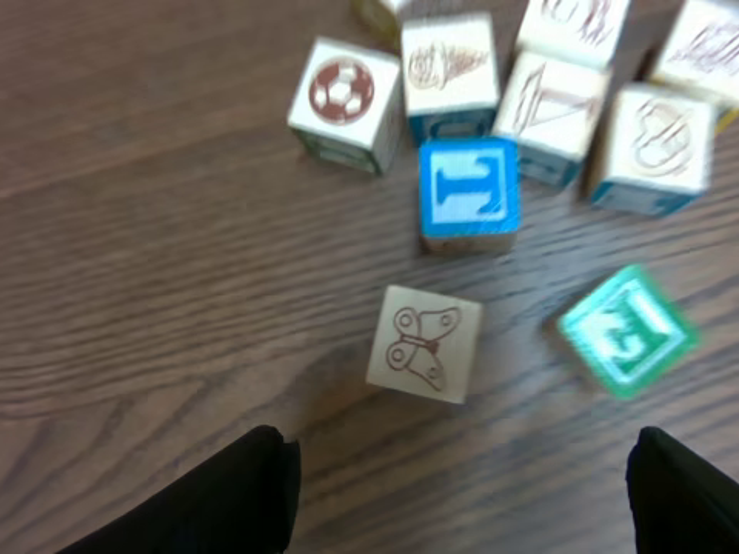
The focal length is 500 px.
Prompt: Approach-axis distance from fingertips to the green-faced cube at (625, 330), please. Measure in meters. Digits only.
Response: 0.053

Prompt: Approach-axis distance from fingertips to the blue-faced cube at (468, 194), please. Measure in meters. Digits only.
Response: 0.078

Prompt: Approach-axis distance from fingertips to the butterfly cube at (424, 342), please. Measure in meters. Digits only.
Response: 0.054

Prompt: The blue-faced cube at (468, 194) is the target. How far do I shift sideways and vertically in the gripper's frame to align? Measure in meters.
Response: right by 0.008, up by 0.028

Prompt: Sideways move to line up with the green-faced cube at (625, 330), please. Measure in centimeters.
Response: right by 5.3

